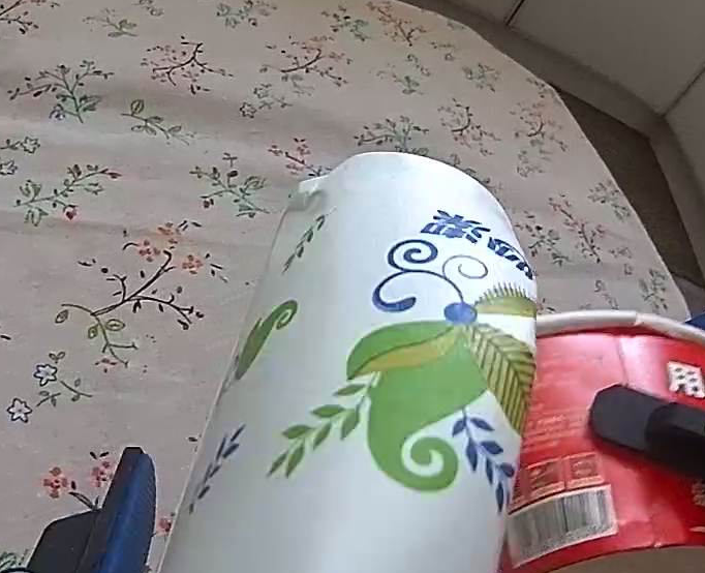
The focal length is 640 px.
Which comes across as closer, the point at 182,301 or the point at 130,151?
the point at 182,301

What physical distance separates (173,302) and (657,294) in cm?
36.0

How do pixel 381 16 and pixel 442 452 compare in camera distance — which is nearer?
pixel 442 452

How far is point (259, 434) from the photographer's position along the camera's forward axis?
81 mm

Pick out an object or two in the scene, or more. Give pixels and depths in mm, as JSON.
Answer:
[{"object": "red noodle cup", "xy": [618, 455], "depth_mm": 179}, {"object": "squashed white paper cup", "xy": [360, 445], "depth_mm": 75}]

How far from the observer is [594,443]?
0.18 meters

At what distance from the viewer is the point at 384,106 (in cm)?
41.5

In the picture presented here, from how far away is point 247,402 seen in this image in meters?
0.09

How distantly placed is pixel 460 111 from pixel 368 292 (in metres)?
0.40

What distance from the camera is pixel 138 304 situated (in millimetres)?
260

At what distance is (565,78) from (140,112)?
102.2 centimetres

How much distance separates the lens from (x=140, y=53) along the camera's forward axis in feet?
1.15

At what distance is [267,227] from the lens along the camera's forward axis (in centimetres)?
31.6

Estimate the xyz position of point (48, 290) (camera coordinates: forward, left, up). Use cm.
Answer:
(24.5, 12.6, -0.1)

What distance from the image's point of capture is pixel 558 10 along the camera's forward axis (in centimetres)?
102.1

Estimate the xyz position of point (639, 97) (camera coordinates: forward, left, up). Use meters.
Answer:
(1.159, -0.590, 0.377)

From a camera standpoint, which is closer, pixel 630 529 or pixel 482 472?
pixel 482 472

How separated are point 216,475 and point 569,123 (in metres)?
0.53
